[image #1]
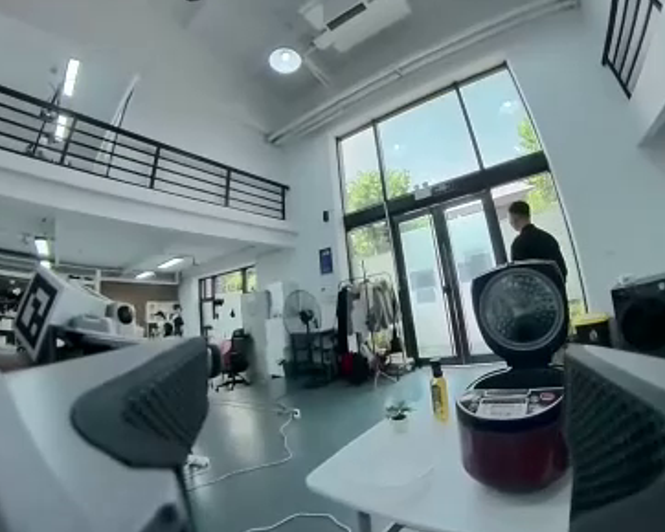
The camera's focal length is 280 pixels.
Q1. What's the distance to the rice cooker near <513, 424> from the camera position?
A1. 1.2 feet

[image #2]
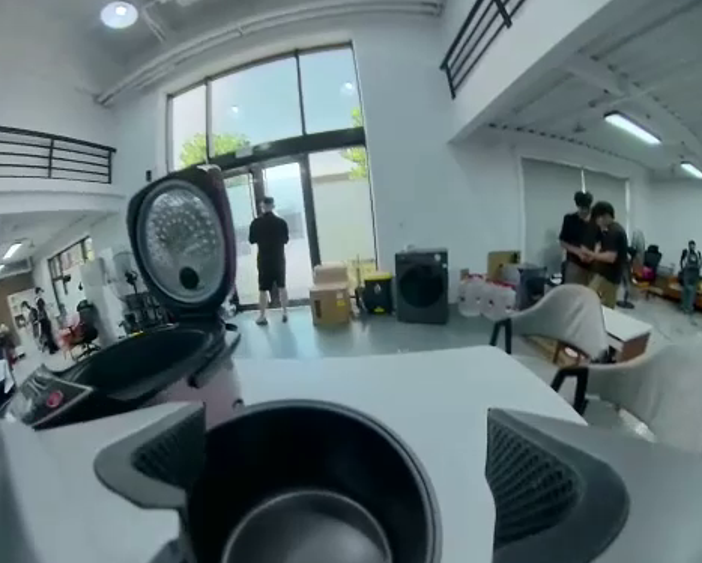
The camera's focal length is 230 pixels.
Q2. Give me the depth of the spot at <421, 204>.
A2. 10.2 feet

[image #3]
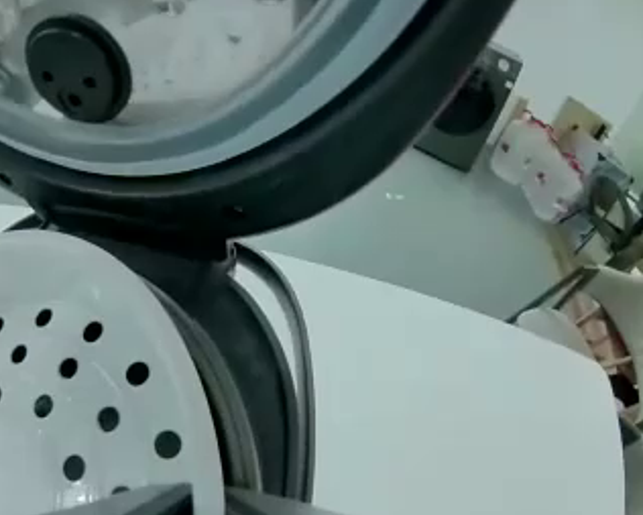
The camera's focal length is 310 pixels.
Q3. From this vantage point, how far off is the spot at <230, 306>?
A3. 0.5 feet

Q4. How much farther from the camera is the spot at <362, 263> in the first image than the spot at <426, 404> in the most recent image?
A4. 15.0 feet

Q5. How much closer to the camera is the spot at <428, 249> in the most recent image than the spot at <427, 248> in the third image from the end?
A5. 7.8 feet

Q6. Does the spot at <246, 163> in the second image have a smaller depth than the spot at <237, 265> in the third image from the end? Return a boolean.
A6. true

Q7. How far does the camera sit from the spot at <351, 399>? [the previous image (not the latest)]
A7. 1.3 feet

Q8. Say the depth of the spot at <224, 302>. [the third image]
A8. 0.5 feet

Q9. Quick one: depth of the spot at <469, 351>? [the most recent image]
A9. 1.3 feet

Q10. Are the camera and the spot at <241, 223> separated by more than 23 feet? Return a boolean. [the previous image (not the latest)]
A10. false

